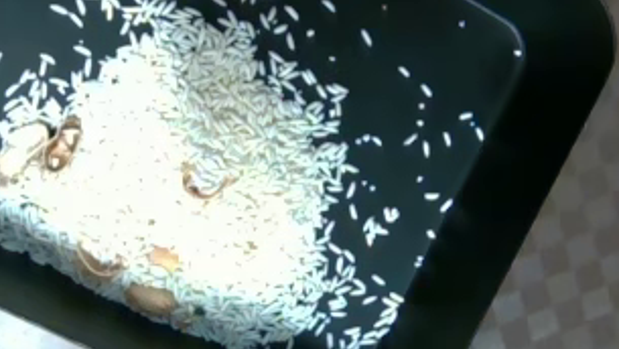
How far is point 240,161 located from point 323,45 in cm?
5.5

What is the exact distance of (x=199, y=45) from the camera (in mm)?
244

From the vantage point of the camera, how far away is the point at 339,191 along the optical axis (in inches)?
10.33

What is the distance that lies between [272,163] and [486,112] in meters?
0.09

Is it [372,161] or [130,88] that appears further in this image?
[372,161]

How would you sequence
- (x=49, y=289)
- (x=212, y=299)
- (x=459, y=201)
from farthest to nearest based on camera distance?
(x=459, y=201) → (x=212, y=299) → (x=49, y=289)

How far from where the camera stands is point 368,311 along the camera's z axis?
27.1 cm

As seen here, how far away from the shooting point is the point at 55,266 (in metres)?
0.24

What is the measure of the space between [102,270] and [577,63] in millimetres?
191

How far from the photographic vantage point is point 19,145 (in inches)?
9.11

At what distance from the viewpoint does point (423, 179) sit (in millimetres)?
271

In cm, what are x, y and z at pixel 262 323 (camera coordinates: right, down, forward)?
(-1.9, 5.9, 26.0)

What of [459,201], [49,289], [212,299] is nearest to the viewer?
[49,289]

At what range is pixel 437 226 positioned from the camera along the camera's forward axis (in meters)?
0.28

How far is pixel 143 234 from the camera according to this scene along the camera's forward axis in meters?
0.24

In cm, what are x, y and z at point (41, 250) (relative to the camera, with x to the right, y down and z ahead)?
(-10.0, 2.8, 23.5)

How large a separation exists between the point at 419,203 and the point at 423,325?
4.8 centimetres

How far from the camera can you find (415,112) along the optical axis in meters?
0.27

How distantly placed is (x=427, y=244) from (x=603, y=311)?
0.08 meters

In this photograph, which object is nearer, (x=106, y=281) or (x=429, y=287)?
(x=106, y=281)

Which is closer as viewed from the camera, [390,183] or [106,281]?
[106,281]

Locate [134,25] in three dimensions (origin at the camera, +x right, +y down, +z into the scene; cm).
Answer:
(-6.5, -5.5, 23.8)

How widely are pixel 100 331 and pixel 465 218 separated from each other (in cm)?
14.7
